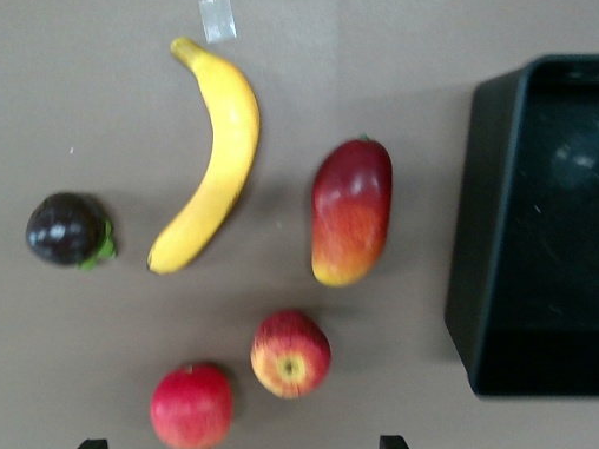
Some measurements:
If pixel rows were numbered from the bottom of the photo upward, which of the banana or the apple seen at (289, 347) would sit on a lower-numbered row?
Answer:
The apple.
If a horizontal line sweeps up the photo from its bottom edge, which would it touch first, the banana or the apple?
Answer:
The apple.
